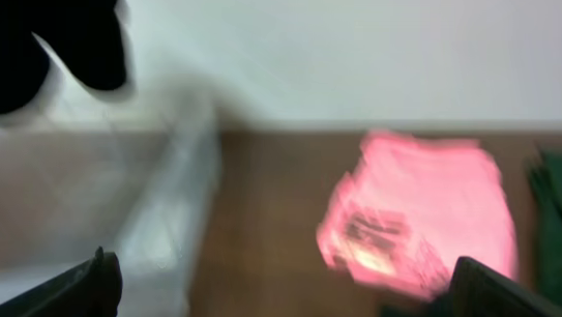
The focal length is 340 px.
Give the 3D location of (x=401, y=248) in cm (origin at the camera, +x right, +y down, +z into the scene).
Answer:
(11.9, 8.9, 33.0)

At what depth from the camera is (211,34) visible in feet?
1.992

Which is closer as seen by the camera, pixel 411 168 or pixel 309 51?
pixel 411 168

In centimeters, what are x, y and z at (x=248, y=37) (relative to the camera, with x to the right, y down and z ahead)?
(-5.7, -21.3, 59.4)

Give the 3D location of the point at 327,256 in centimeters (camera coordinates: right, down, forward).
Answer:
(4.9, 10.3, 35.3)

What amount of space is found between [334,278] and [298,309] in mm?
50

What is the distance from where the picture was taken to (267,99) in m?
0.644

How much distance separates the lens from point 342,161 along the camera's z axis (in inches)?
21.27

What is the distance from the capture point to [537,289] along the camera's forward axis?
288 mm

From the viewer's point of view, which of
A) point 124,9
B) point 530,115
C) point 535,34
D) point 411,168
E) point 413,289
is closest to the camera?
point 413,289

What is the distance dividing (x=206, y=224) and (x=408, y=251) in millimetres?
247

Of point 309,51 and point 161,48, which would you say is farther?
point 161,48

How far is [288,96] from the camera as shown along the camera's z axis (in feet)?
2.072

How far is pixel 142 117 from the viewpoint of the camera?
69.9 cm

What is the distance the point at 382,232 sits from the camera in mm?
353

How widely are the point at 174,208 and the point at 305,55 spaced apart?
35.9cm

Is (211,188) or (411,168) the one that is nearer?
(411,168)

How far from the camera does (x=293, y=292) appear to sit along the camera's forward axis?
0.328m

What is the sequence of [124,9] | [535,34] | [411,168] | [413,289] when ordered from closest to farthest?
[413,289], [411,168], [535,34], [124,9]

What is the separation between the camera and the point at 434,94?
56.9 cm

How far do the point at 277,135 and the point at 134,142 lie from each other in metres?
0.277

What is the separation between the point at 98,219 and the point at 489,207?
49.9 centimetres

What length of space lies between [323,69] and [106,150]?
0.433m
